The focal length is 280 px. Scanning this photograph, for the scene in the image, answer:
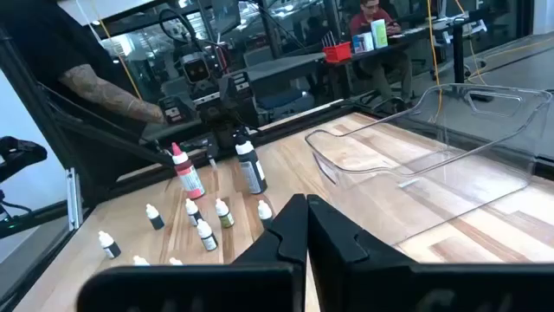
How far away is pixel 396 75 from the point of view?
2930 millimetres

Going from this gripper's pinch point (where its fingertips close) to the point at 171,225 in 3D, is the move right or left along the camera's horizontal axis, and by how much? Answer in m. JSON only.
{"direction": "left", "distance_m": 0.196}

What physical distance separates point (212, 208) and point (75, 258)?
23.5cm

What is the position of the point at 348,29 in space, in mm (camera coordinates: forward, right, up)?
(2791, 665, 1264)

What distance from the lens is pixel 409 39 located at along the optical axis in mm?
2481

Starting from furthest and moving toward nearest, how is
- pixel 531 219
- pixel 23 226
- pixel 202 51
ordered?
pixel 23 226 > pixel 202 51 > pixel 531 219

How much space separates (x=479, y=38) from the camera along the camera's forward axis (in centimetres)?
333.0

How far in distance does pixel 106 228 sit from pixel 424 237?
0.539 meters

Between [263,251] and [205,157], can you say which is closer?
[263,251]

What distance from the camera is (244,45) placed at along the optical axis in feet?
9.024

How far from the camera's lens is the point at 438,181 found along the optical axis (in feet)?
1.230

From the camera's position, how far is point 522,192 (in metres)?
0.321

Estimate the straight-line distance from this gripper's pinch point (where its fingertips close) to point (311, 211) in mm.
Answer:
20

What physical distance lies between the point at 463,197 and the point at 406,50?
2843 mm

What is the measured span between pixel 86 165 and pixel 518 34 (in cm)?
463.5

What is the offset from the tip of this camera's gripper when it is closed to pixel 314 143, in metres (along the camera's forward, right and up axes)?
(0.516, 0.062, 0.048)

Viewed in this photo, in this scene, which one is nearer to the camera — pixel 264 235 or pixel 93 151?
pixel 264 235

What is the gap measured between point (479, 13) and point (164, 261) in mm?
3819

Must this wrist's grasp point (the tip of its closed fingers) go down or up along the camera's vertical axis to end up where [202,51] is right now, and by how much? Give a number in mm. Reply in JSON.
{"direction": "up", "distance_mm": 221}

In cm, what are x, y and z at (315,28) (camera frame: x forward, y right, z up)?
(282.3, 34.0, 129.5)

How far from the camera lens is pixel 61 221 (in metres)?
0.646

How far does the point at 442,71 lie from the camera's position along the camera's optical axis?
3174 mm

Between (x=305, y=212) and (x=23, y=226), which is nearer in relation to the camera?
(x=305, y=212)

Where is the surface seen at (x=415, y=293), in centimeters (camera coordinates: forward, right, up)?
(3.6, 1.7, -1.8)

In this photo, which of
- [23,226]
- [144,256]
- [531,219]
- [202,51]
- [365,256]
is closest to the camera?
[365,256]

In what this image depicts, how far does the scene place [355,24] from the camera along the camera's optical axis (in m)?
2.724

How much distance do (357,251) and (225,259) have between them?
32.9 centimetres
